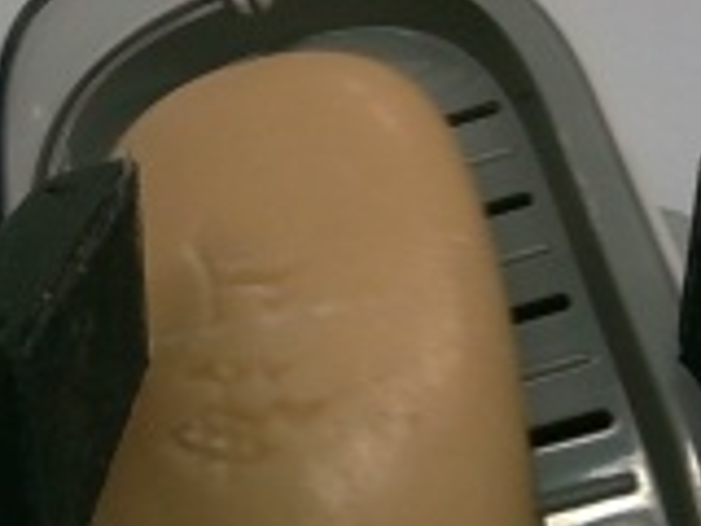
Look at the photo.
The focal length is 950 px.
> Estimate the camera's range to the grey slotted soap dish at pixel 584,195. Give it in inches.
5 in
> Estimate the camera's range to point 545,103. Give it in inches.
5 in
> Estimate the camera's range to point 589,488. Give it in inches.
5 in
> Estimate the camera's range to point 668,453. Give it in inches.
4 in
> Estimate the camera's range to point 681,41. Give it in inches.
8 in
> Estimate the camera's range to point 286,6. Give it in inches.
6 in
